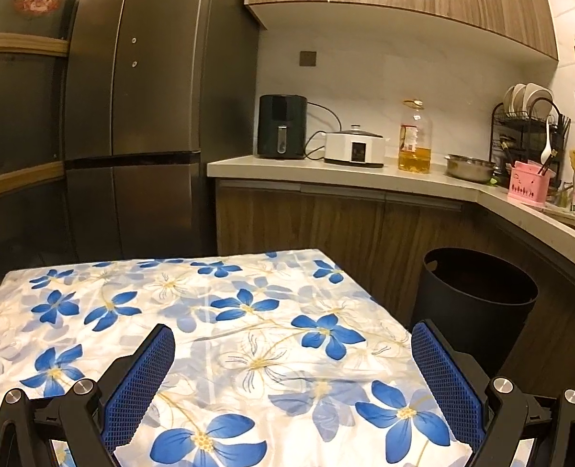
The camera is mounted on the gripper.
**Checking: how far is the blue-flowered cloth seen at (220,305) from my camera right now, in meters? Number only.**
0.419

**Checking: how far is the bin seen at (476,305) from my camera right now, in meters? Number only.**
0.326

**Checking: how far is the point at (145,188) from my camera right now, in meters? Number only.**
0.945

**Checking: how far is the point at (146,334) from my camera right now, in meters? Number only.**
0.332

**Checking: how far is the point at (151,206) from my camera right now, in meters? Number only.**
0.965

